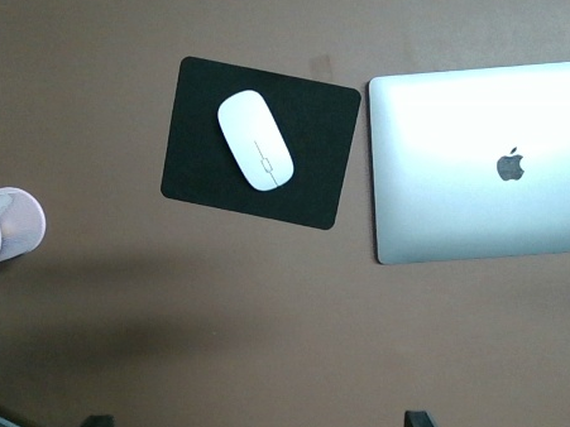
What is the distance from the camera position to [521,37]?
1.756 ft

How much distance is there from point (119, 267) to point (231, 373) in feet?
0.61

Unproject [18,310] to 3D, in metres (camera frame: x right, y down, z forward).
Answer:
(-0.328, 0.119, 0.598)

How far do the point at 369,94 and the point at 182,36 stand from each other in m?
0.22

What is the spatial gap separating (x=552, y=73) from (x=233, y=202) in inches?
14.96

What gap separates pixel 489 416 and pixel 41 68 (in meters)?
0.67

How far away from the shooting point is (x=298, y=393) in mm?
592

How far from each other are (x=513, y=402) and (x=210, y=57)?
0.54m

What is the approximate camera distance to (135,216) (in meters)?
0.58

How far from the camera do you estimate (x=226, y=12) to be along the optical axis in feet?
1.80

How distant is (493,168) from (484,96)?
79mm

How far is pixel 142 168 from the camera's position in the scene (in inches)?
22.50

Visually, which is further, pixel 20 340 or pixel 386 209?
pixel 20 340

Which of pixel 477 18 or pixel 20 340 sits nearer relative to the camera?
pixel 477 18

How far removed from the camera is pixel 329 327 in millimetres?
581

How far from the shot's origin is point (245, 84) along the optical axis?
55.4 cm

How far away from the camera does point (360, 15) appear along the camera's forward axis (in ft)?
1.78

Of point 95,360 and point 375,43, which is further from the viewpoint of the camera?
point 95,360

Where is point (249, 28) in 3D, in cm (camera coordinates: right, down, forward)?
(-3.9, -20.3, 54.9)

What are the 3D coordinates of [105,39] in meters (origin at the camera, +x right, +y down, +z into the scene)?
(-0.200, -0.193, 0.558)

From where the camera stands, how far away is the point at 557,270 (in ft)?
1.84
